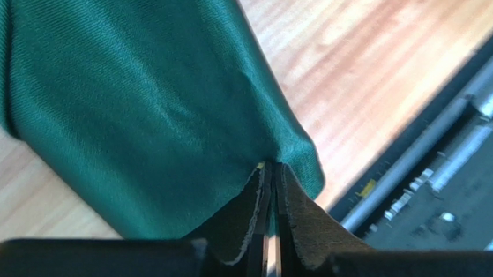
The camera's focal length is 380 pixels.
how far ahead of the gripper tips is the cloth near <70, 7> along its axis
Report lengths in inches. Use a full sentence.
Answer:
Projected onto the approach axis, the distance from the fingertips to the cloth near <70, 7> comes to 1.0 in.
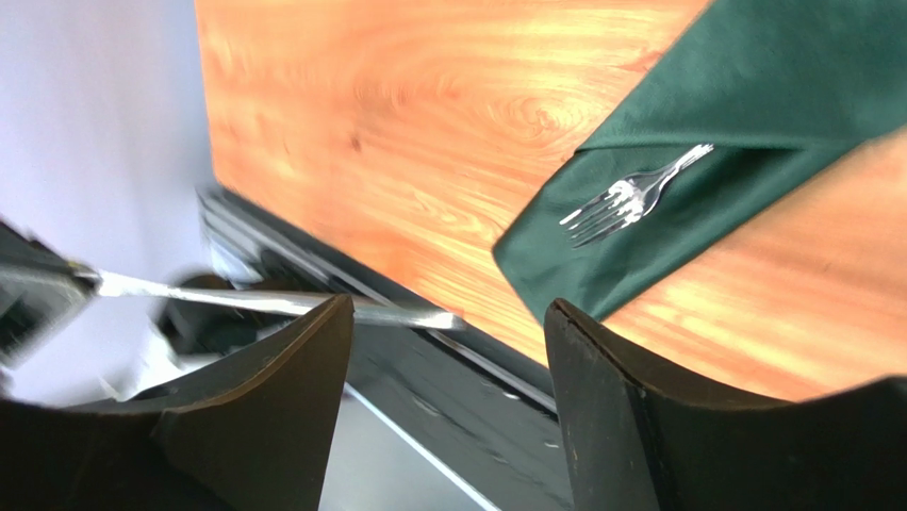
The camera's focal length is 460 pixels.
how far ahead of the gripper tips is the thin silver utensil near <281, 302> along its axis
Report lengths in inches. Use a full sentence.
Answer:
Projected onto the approach axis, the distance from the fingertips to the thin silver utensil near <281, 302> comes to 7.5 in.
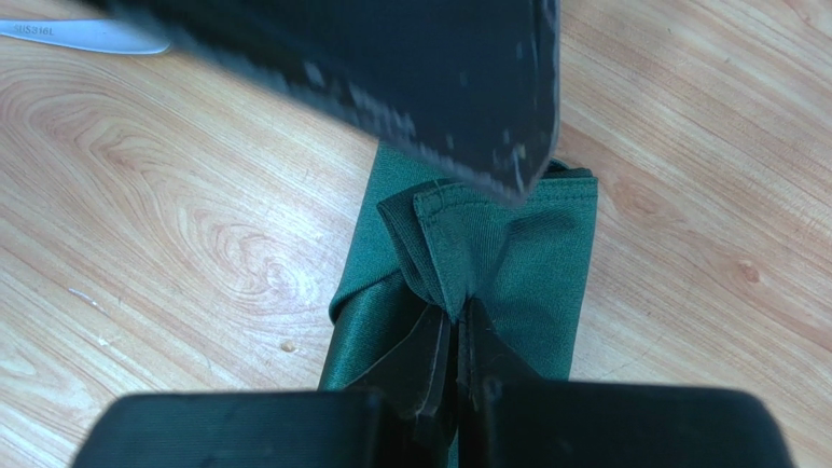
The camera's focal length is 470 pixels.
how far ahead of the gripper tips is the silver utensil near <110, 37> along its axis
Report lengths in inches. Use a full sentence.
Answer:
Projected onto the approach axis, the distance from the fingertips to the silver utensil near <110, 37> comes to 3.8 in.
